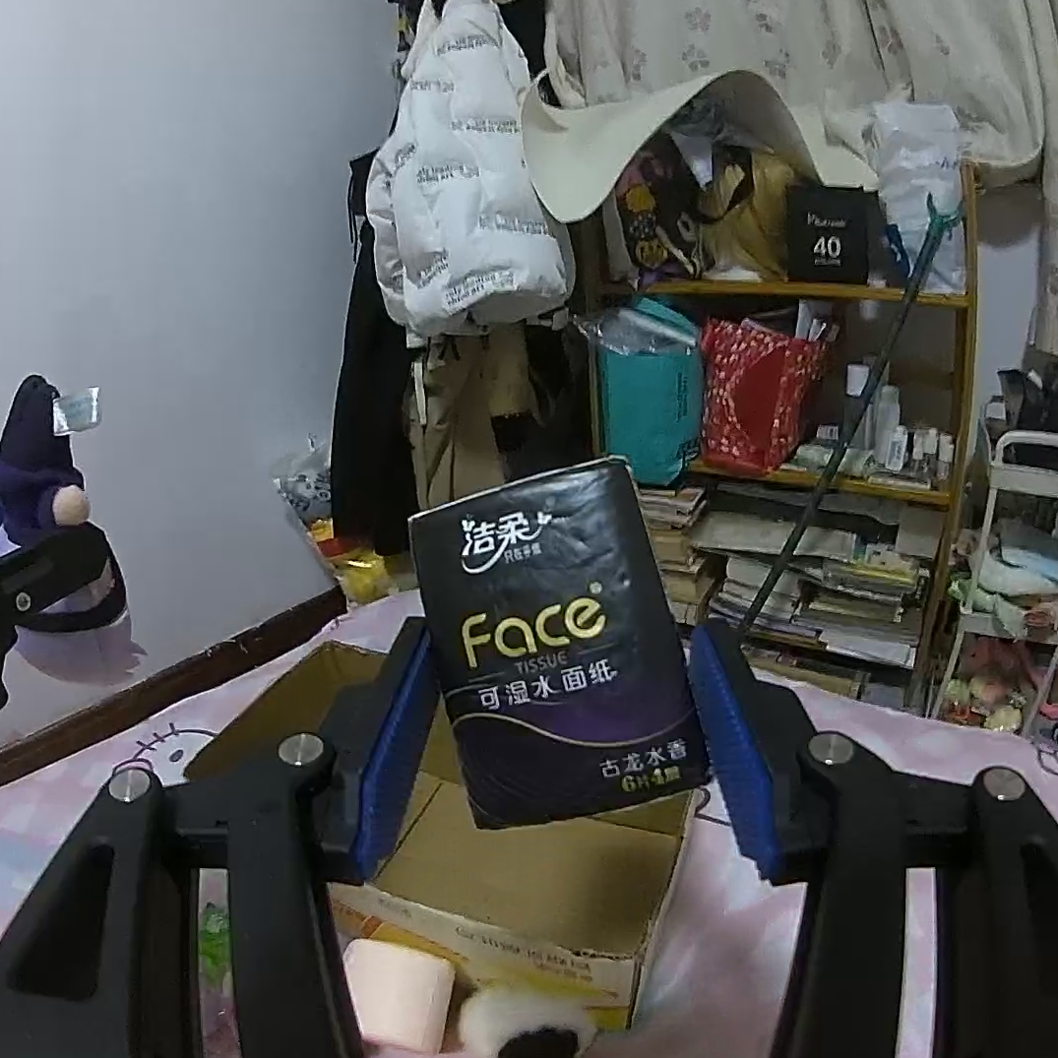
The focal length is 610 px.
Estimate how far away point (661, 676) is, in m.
0.102
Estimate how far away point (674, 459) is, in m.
1.080
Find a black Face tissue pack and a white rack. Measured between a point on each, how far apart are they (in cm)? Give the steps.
Black Face tissue pack: at (549, 624), depth: about 10.6 cm
White rack: at (1009, 477), depth: about 66.5 cm
Offset in the image plane: about 60.6 cm
Depth offset = 66.5 - 10.6 = 55.9 cm
Total distance = sqrt(offset in the image plane^2 + depth offset^2) = sqrt(60.6^2 + 55.9^2) = 82.4 cm
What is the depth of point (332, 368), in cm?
129.1
